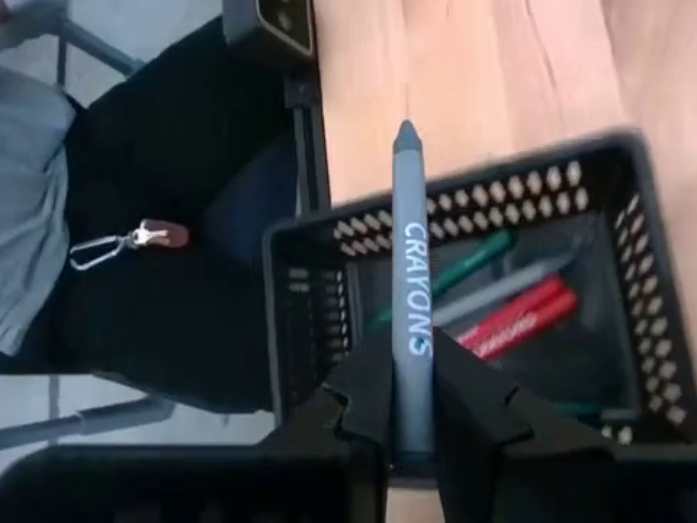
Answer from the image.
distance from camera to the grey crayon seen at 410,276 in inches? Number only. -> 3.8
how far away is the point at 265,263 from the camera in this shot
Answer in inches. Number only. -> 8.5
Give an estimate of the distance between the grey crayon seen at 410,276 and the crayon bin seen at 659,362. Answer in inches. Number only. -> 4.2
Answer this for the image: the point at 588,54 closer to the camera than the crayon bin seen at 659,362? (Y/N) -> N
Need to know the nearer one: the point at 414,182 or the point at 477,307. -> point at 414,182
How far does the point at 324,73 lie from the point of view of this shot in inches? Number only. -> 11.0
